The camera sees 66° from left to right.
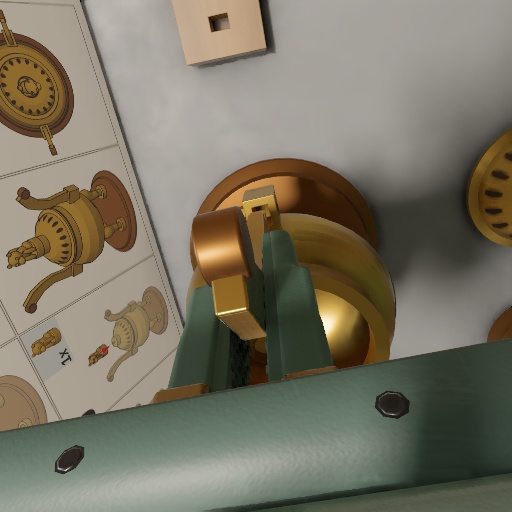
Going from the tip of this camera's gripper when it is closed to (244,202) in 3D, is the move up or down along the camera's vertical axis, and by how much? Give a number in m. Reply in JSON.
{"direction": "up", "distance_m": 0.030}

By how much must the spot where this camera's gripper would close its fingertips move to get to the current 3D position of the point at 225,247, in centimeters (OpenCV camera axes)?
(-0.7, -0.3, -6.8)

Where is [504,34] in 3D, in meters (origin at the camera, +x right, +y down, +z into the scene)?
(0.188, -0.168, 0.297)

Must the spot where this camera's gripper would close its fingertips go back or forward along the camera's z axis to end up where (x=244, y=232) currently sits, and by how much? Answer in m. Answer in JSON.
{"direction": "back", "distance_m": 0.062}

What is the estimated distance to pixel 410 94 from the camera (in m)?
0.315

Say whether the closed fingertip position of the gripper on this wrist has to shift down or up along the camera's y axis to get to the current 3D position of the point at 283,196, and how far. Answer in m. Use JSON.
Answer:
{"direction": "up", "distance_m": 0.051}

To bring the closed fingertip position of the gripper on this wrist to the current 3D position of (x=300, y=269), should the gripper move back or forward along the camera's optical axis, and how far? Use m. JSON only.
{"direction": "back", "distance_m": 0.035}

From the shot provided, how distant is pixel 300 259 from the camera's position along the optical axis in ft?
0.724

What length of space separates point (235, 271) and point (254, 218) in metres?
0.101

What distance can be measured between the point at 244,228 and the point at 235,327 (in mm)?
24

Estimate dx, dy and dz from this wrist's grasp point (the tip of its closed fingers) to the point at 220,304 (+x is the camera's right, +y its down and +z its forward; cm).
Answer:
(-0.8, 1.0, -6.7)

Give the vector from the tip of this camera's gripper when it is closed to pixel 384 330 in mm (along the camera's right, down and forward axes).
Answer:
(72, 41, 66)

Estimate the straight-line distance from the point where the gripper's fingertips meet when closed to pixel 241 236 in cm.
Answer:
6.8

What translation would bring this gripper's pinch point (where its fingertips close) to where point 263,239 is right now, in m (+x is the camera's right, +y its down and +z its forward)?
(0.003, -0.007, -0.010)

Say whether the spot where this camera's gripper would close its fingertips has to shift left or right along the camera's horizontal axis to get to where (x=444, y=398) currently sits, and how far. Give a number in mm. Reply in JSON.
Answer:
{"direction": "right", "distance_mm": 27}

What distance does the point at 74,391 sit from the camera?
0.999 ft

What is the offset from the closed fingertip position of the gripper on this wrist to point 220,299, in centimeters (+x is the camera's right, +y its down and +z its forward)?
(-0.8, 0.9, -6.6)

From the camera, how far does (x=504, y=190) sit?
12.29 inches

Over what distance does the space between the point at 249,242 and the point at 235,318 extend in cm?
1.9

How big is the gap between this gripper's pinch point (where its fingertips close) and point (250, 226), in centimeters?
3.0
